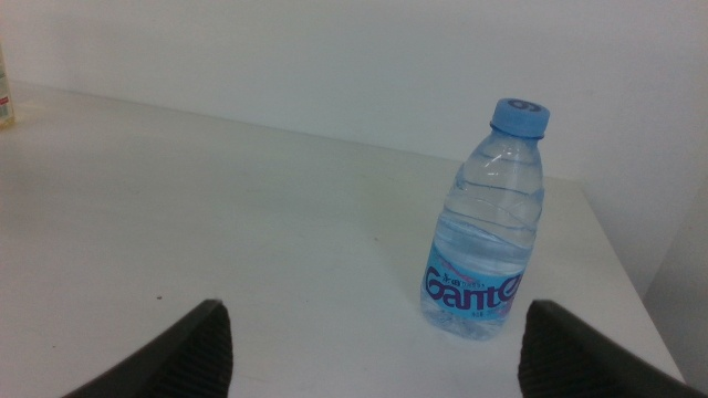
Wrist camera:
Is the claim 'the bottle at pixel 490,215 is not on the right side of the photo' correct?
no
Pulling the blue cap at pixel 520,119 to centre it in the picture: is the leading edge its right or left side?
left
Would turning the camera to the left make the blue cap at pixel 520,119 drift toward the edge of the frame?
yes
